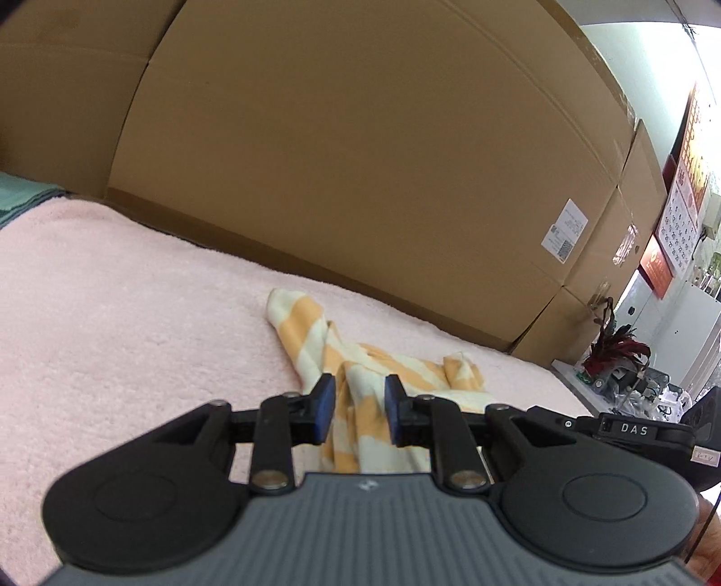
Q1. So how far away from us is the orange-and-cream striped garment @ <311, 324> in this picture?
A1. Close to 248 millimetres.

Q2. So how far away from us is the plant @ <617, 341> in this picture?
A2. Close to 577 millimetres.

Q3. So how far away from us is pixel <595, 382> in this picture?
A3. Close to 600 millimetres.

